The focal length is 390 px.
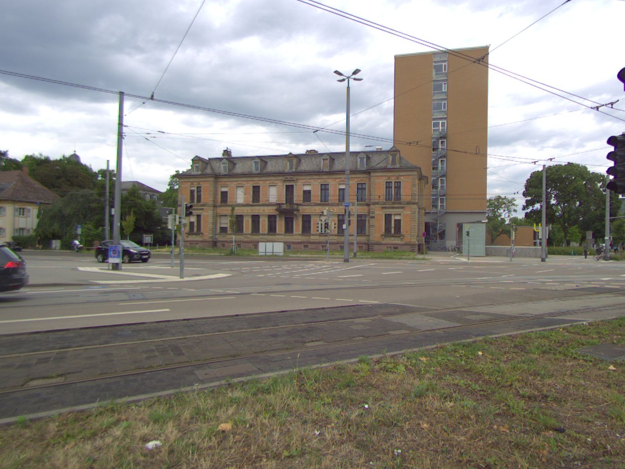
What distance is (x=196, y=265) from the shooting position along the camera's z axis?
78.5 feet

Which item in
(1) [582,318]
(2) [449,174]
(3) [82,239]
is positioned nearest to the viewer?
(1) [582,318]

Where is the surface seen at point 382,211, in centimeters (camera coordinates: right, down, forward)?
(930, -290, 5094)

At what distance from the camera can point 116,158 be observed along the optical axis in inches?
822

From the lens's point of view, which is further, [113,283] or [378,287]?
[113,283]

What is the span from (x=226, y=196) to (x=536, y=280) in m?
48.7

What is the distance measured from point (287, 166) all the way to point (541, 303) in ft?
162

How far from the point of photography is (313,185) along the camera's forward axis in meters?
54.6

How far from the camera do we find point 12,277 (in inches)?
392

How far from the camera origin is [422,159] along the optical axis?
7621cm

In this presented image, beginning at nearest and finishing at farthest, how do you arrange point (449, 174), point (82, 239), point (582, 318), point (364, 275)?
1. point (582, 318)
2. point (364, 275)
3. point (82, 239)
4. point (449, 174)

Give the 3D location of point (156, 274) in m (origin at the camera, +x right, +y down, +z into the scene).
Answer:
(-6.71, 1.67, 17.22)

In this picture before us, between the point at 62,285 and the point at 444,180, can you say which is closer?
the point at 62,285

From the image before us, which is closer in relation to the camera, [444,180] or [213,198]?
[213,198]

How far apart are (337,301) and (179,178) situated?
55.9 metres

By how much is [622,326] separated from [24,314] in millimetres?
10903

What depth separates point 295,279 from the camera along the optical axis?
15389 mm

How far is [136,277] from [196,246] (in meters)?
39.1

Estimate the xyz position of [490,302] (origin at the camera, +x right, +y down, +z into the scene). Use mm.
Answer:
(4563, 1681, 9730)

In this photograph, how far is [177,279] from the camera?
15752mm

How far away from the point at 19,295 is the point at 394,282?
447 inches

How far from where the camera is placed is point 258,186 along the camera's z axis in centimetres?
5726

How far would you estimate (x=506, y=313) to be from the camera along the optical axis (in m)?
8.07
